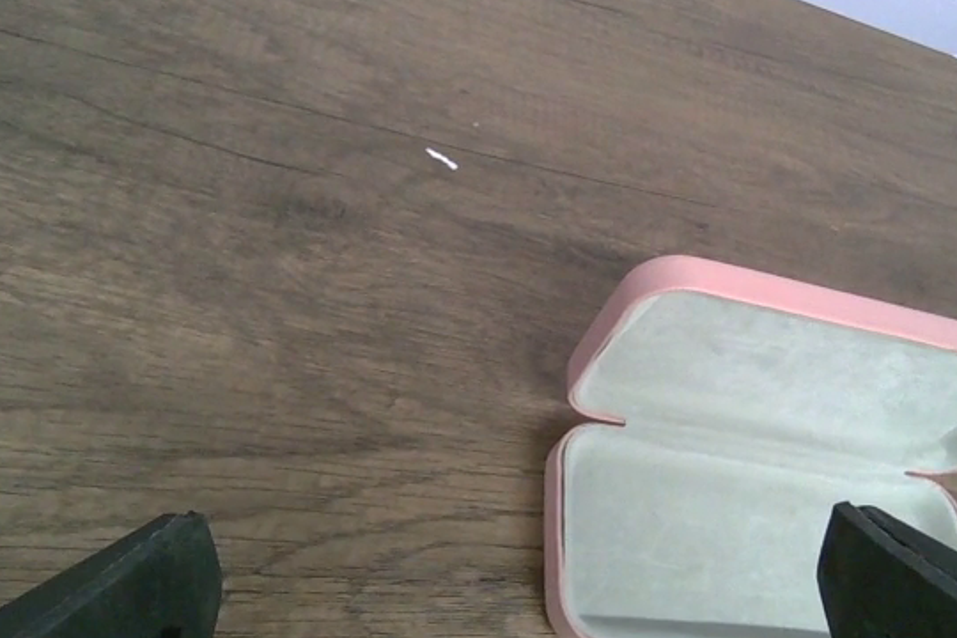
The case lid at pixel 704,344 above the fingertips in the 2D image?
yes
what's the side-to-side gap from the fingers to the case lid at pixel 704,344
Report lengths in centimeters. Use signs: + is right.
5.8
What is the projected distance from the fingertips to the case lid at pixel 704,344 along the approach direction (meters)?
0.120
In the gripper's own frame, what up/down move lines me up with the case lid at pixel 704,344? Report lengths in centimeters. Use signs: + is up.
-3.3
